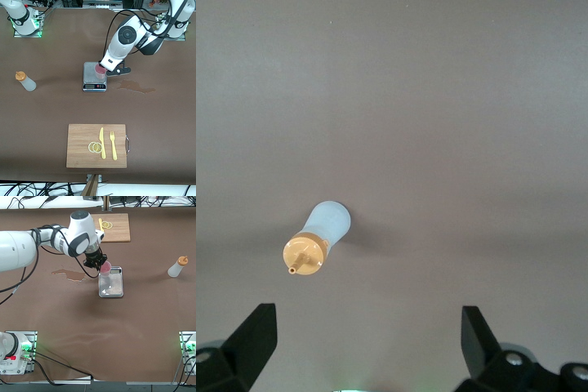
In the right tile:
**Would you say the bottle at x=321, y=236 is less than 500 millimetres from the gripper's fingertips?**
yes

